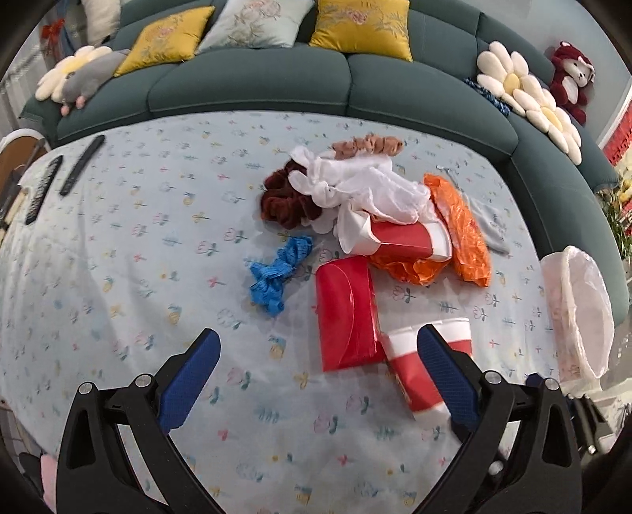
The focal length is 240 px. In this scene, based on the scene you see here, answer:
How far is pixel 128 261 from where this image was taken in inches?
8.06

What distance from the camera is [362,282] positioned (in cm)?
18.6

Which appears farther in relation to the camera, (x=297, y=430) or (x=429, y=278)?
(x=429, y=278)

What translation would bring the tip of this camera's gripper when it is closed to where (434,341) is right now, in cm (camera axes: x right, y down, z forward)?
(5.3, 0.3, -3.6)

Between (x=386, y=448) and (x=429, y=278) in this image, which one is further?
(x=429, y=278)

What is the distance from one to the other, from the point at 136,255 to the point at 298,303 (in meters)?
0.183

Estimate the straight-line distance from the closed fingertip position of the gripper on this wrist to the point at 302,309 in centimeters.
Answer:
7.7

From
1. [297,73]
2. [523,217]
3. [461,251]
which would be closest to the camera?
[461,251]

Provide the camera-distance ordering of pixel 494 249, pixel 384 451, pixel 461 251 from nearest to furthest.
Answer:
1. pixel 384 451
2. pixel 461 251
3. pixel 494 249

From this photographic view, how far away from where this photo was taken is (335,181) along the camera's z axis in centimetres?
20.2

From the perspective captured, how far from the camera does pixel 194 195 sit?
0.830ft

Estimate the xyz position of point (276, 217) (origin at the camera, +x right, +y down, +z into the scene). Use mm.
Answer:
(-39, -38, 231)

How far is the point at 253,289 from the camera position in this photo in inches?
7.59

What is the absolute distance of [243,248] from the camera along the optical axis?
22.8cm

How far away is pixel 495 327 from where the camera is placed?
209mm

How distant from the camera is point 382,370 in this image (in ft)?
0.604

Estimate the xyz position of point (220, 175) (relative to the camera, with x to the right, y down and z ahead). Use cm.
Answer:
(-11.8, -10.0, 27.1)

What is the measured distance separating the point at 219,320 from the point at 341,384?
0.116 m

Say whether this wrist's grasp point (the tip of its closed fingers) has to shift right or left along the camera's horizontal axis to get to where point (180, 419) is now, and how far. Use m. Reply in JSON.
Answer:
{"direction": "left", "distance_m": 0.052}

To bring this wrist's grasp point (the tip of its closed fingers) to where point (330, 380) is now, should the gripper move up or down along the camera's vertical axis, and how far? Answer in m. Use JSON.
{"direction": "down", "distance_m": 0.064}

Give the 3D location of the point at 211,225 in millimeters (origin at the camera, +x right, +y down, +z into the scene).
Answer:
(-110, -32, 236)

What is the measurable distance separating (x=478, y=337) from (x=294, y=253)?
0.679 ft

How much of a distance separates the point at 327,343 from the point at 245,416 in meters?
0.090

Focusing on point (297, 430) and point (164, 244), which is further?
point (164, 244)

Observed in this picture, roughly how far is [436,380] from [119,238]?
0.321 m

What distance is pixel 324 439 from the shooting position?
0.153 meters

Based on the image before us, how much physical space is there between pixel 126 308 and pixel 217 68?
80.4cm
